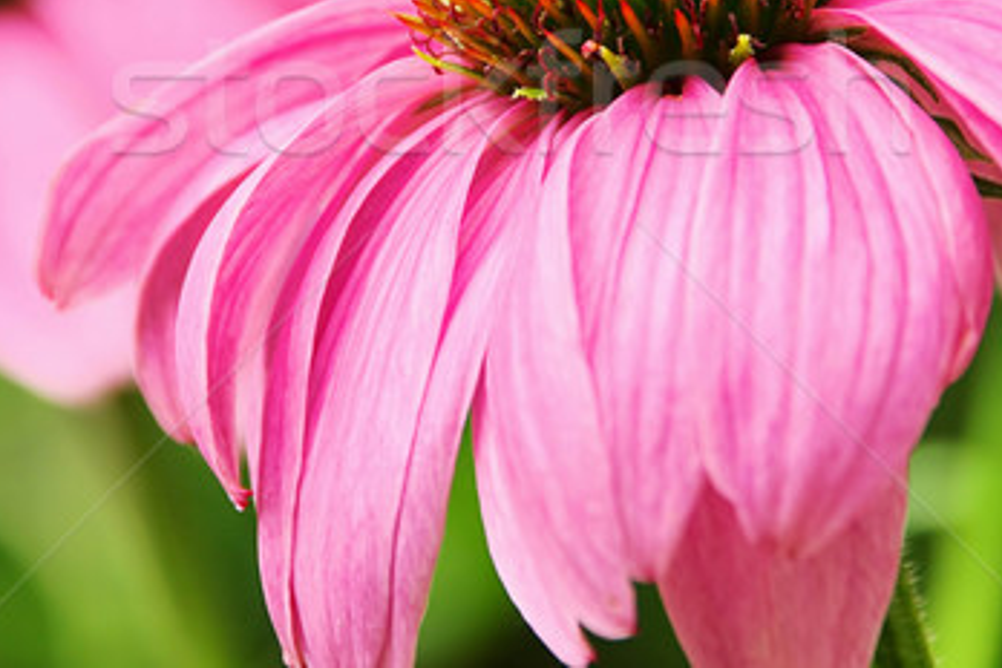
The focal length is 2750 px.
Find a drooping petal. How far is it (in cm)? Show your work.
Location: (827, 286)
Edges: (810, 545), (845, 50)
Apparent size = √((845 − 810)² + (545 − 50)²) = 496 px
Real size ≈ 2.8 cm
Distance = focal length × real size / apparent size = 2750 × 2.8 / 496 = 15.5 cm
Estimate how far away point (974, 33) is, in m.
0.170
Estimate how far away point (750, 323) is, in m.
0.152
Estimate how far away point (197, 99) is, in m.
0.204
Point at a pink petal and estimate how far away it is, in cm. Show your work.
Location: (649, 300)
Edges: (643, 87), (655, 577)
Apparent size = √((655 − 643)² + (577 − 87)²) = 490 px
Real size ≈ 2.8 cm
Distance = focal length × real size / apparent size = 2750 × 2.8 / 490 = 15.7 cm
